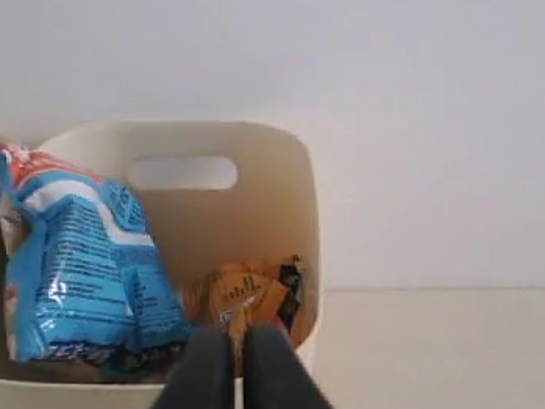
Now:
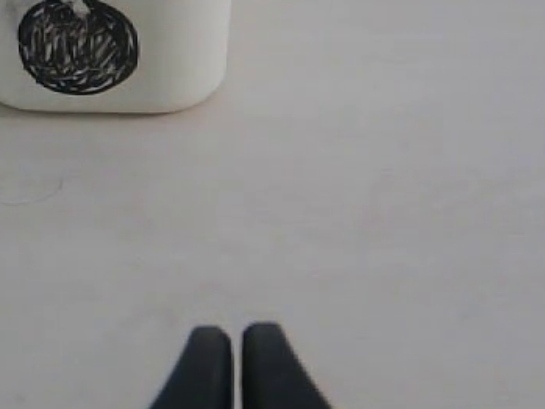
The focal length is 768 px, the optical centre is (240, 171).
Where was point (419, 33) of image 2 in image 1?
[532, 408]
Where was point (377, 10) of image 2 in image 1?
[476, 362]
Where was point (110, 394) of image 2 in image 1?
out of view
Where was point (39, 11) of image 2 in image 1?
out of view
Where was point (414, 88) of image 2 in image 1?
out of view
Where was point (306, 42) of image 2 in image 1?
out of view
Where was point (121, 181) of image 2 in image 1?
out of view
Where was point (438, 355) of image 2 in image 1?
out of view
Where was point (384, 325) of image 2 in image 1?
out of view
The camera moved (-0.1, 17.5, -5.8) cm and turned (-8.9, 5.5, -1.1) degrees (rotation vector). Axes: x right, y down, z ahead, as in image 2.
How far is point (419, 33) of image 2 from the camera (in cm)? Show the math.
In image 1: (532, 408)
Lens distortion: small
Without the rotation = (532, 408) rotated by (8.9, -5.5, 1.1) degrees = (439, 282)
Parallax in y = 282 - 33 = 249 px
Pixels from centre = 282 - 171 = 111 px
Depth = (focal length * move down - pixels from centre * move ahead) / parallax = (768 * 17.5 - 111 * (-5.8)) / 249 = (13440 - (-643.8)) / 249 = 14083.8 / 249 = 56.6 cm
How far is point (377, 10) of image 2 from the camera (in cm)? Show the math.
In image 1: (476, 362)
Lens distortion: small
Without the rotation = (476, 362) rotated by (8.9, -5.5, 1.1) degrees = (390, 240)
Parallax in y = 240 - 10 = 230 px
Pixels from centre = 240 - 171 = 69 px
Depth = (focal length * move down - pixels from centre * move ahead) / parallax = (768 * 17.5 - 69 * (-5.8)) / 230 = (13440 - (-400.2)) / 230 = 13840.2 / 230 = 60.2 cm
